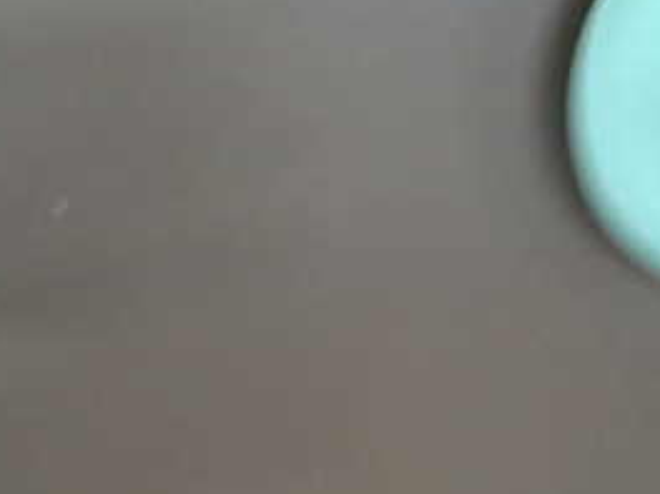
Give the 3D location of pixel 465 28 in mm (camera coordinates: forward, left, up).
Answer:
(490, -64, 106)

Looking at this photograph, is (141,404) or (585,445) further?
(585,445)

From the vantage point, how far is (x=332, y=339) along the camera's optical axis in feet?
1.770

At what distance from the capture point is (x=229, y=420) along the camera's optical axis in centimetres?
55.0

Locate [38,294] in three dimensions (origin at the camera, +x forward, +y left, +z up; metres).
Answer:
(0.513, 0.159, -0.026)

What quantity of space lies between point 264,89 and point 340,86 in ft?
0.123

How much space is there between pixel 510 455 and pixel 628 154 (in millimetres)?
183

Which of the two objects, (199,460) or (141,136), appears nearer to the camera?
(141,136)

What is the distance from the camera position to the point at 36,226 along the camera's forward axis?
501mm

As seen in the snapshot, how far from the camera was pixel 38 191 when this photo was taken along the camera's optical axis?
0.494 m

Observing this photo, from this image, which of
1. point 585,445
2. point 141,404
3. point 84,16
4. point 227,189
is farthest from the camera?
point 585,445

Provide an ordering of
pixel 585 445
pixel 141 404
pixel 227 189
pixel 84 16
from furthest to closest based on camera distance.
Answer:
pixel 585 445
pixel 141 404
pixel 227 189
pixel 84 16

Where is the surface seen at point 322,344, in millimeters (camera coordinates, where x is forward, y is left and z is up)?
(540, 6, -54)

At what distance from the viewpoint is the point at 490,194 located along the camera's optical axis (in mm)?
520

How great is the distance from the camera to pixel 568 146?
1.691 ft

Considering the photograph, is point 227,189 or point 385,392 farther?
point 385,392

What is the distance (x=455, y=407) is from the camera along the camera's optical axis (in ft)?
1.840

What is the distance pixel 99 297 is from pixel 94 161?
0.249ft

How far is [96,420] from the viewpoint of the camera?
54.2 centimetres

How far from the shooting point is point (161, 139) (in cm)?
49.2

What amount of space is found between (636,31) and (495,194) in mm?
101

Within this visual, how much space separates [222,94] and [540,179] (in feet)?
0.553

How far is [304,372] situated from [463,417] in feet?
0.308
